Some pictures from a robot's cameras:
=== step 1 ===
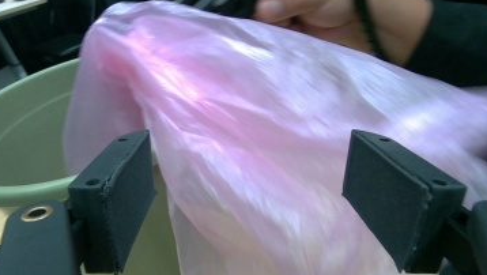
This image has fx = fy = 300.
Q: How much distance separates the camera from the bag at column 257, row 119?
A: 4.9 in
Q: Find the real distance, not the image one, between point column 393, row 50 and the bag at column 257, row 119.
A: 7.9 in
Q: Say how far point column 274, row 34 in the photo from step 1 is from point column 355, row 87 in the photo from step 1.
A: 2.0 in
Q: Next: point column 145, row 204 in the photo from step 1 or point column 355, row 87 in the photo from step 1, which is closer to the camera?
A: point column 145, row 204 in the photo from step 1
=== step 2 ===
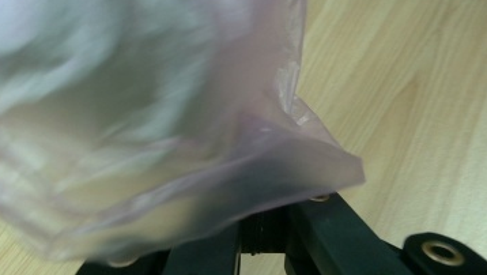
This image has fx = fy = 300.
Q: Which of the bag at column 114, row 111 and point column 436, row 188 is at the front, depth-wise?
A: the bag at column 114, row 111
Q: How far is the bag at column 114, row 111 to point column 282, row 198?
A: 3.1 in
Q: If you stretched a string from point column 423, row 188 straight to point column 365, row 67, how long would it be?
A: 3.8 in
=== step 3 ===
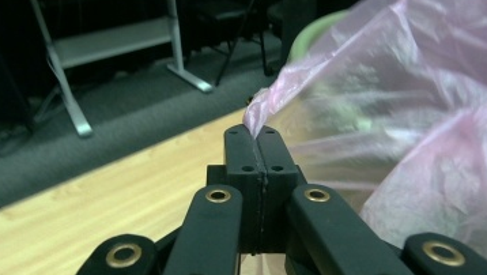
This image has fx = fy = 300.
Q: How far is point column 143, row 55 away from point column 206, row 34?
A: 19.1 in
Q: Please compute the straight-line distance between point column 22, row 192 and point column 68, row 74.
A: 35.3 in
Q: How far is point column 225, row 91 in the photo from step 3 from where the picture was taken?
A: 75.9 in
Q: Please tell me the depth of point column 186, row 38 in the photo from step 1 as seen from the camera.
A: 5.8 in
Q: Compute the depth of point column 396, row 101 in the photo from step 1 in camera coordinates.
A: 5.7 in
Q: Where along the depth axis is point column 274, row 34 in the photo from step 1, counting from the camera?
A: 6.2 in
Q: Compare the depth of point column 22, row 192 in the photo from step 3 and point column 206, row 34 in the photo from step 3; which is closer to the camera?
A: point column 22, row 192 in the photo from step 3
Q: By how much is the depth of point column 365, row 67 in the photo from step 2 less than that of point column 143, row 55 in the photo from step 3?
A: 73.9 in
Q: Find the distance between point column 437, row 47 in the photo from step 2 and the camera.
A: 8.5 in
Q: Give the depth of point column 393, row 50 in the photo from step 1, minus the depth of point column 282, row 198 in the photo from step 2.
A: 7.2 in
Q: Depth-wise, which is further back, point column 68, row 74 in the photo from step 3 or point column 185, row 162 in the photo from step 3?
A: point column 68, row 74 in the photo from step 3
